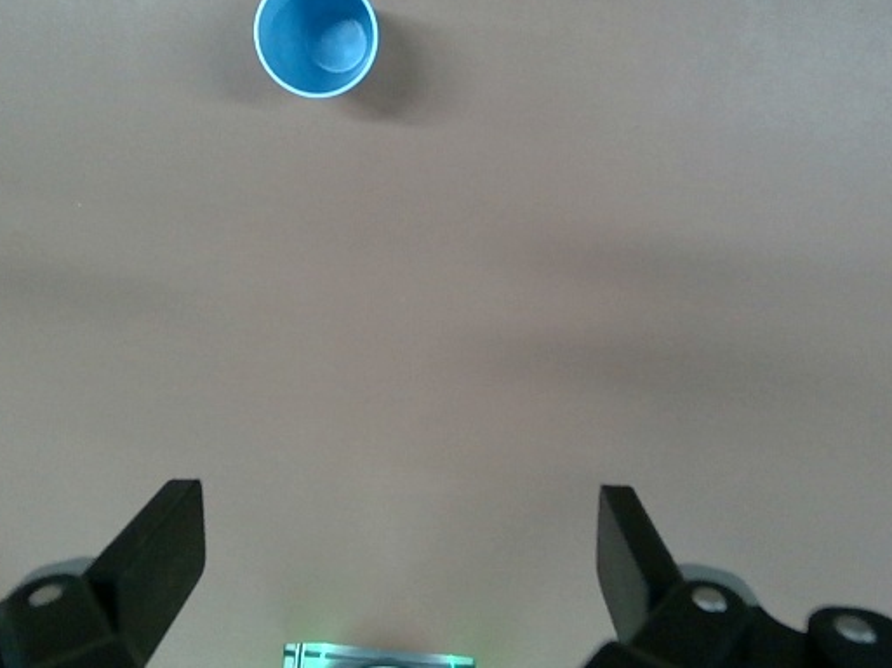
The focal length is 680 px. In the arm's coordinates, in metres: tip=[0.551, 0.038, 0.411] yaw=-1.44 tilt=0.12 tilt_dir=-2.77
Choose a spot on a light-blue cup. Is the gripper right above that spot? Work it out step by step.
Light-blue cup: pixel (313, 23)
Going straight down, the gripper lands at: (418, 209)
Gap right in the image ≈ -0.076 m
Gap up in the image ≈ 0.149 m
Image right, in the arm's axes = (cos(yaw), sin(yaw)) = (cos(-1.44), sin(-1.44)) = (0.130, -0.991)
Image up, in the arm's axes = (-sin(yaw), cos(yaw)) = (0.991, 0.130)
Move = gap right · image right + gap up · image up = -0.076 · (0.130, -0.991) + 0.149 · (0.991, 0.130) = (0.138, 0.095) m
New position = tip + move = (0.551, 0.038) + (0.138, 0.095) = (0.689, 0.133) m
Length of the move = √(0.138² + 0.095²) = 0.168 m
Lined up (within 0.02 m)? 0.168 ≥ 0.02, so no
